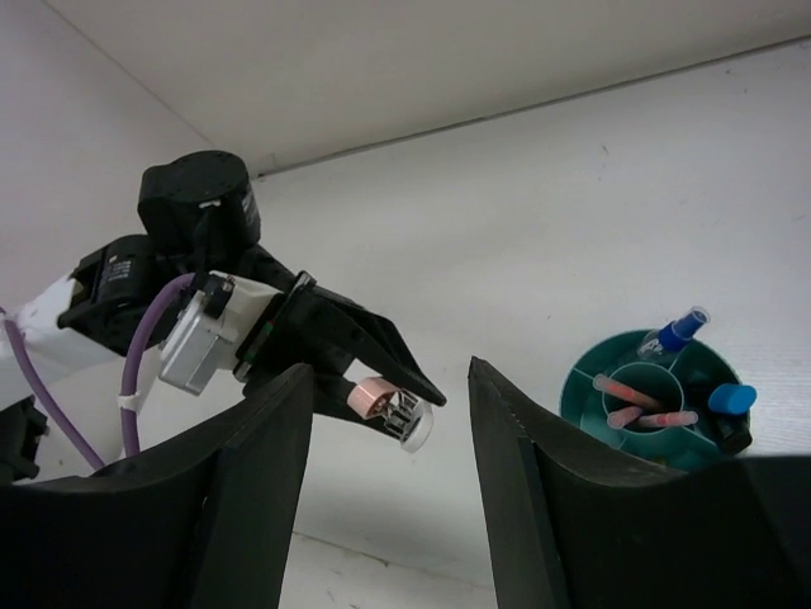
I need the approach-axis distance from the fingertips to the blue-capped highlighter at pixel x=733, y=400. Report lengths in cm.
10.4 cm
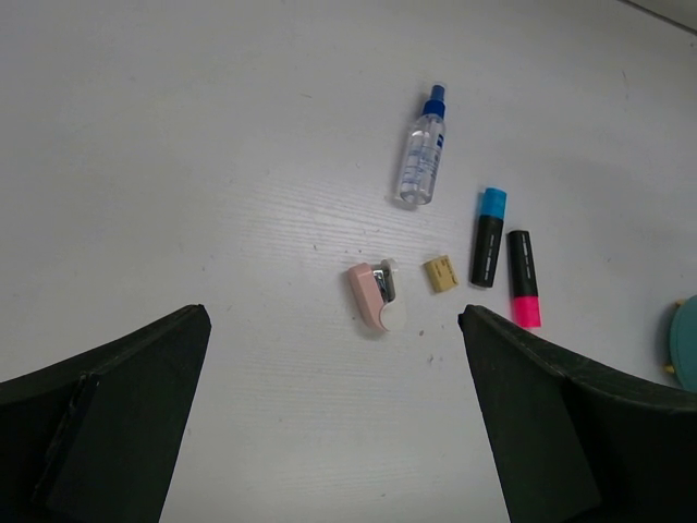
I need the approach-axis distance from the fingertips to the pink stapler at pixel x=377, y=298. Report lengths in cm.
13.2 cm
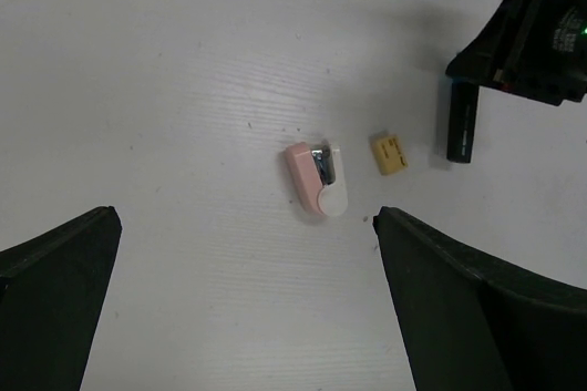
I need the approach-axis distance from the fingertips to the tan eraser block at pixel x=388, y=154. Report lengths in cm.
16.9 cm
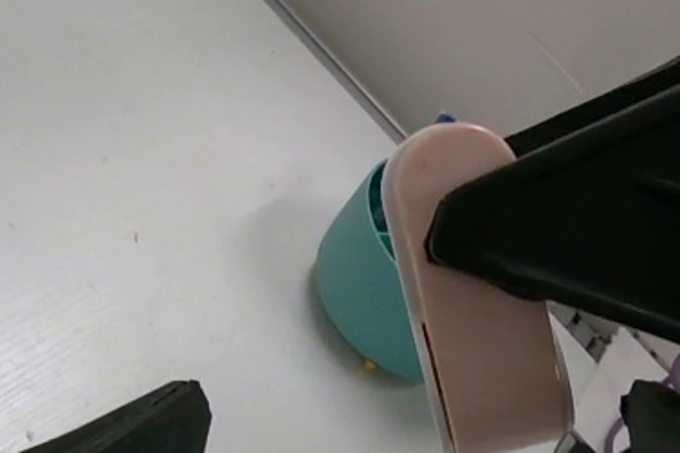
I need the approach-axis distance from the fingertips to the cup at pixel x=352, y=286. Report lengths in cm.
23.0 cm
